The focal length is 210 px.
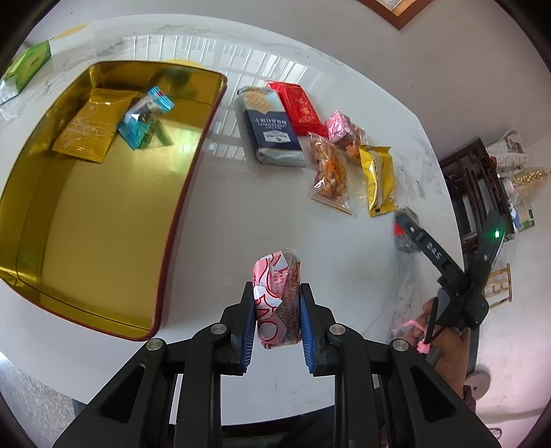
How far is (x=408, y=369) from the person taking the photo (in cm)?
4.8

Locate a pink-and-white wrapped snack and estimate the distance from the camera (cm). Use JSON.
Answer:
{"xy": [277, 303], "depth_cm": 9.8}

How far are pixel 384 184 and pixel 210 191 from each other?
8.83 inches

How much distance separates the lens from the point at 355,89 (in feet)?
1.249

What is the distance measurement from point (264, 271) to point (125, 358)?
0.139 m

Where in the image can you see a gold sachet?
(88, 128)

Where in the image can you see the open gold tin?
(190, 164)

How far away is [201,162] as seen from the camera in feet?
0.609

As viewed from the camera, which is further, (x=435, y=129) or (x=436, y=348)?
(x=435, y=129)

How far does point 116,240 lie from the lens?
137mm

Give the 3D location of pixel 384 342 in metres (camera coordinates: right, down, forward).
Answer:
(0.136, 0.137, 0.216)

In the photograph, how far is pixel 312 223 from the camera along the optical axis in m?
0.217

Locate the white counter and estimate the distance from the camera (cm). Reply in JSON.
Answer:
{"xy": [241, 214], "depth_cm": 18.8}

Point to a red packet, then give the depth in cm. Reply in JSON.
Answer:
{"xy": [300, 107], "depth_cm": 24.8}

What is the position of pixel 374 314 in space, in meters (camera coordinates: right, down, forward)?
(0.118, 0.097, 0.220)

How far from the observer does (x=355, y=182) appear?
0.266 m

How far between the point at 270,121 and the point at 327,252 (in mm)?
155

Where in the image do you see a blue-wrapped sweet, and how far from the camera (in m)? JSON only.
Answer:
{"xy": [145, 117], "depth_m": 0.150}

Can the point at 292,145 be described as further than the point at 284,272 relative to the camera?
Yes

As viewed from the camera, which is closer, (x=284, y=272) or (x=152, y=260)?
(x=284, y=272)

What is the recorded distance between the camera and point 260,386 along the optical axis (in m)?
0.150

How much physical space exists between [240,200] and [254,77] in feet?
0.702

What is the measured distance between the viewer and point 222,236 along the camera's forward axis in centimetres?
17.6
